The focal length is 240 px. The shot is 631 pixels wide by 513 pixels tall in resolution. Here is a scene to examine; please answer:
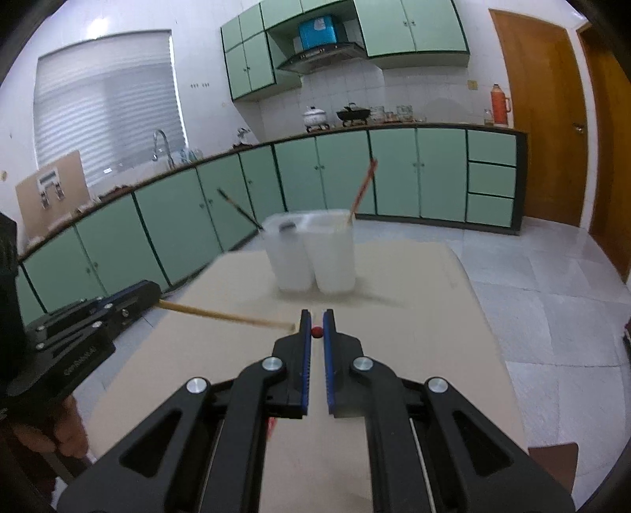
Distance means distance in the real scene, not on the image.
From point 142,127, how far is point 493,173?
2747 mm

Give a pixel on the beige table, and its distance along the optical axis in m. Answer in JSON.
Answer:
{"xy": [434, 315], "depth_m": 0.319}

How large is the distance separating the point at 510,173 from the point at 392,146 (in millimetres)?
894

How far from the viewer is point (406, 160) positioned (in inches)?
62.14

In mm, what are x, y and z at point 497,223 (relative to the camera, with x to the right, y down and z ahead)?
(1336, -259, 1405)

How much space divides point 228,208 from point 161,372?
1.63m

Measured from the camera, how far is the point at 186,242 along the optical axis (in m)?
1.50

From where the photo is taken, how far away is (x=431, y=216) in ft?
5.54

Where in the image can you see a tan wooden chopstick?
(228, 315)

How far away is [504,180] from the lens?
1231mm

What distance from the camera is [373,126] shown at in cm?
156.4

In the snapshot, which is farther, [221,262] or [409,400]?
[221,262]

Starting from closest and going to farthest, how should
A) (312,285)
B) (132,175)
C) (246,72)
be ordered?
1. (312,285)
2. (132,175)
3. (246,72)

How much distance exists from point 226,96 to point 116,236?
75.31 inches

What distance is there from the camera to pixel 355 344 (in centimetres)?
9.4

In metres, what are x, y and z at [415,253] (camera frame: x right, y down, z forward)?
(0.203, -0.010, 0.470)

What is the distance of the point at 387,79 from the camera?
1.70m

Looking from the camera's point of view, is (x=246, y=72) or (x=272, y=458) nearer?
(x=272, y=458)

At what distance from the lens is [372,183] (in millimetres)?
1812
